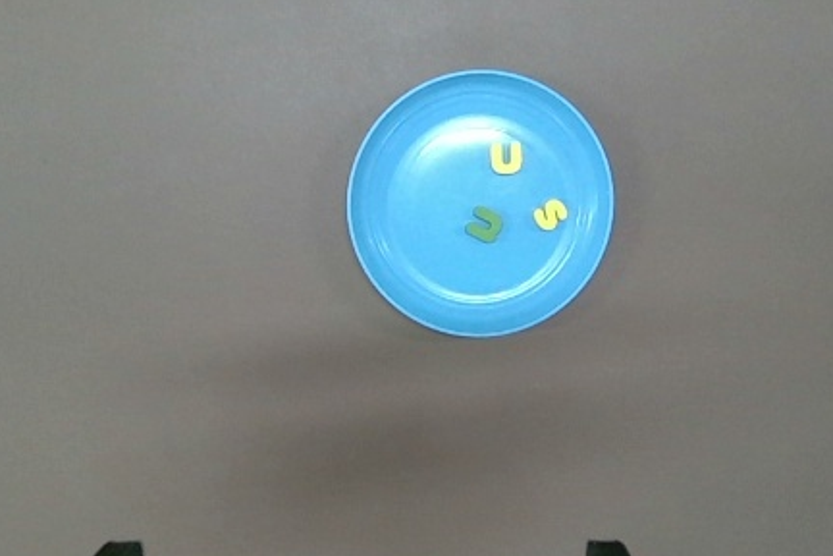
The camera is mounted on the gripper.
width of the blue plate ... 19.9 cm.
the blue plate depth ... 57.7 cm.
